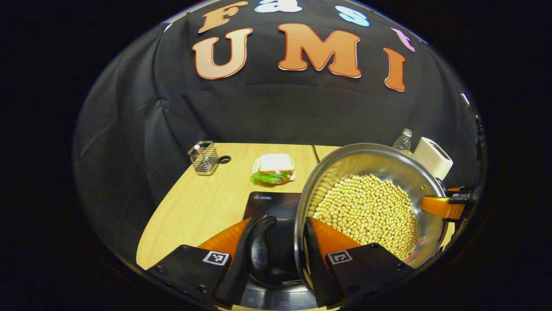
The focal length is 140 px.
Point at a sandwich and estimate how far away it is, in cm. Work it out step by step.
Pixel: (277, 169)
Opposite edges: (258, 169), (294, 169)
Size in pixels = 294 - 258 = 36 px
True size ≈ 10.9 cm
Depth = focal length × true size / size in pixels = 140 × 10.9 / 36 = 42.4 cm
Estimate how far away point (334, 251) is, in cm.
6.5
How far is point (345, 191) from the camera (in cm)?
19.7
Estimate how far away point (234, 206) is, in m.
0.329
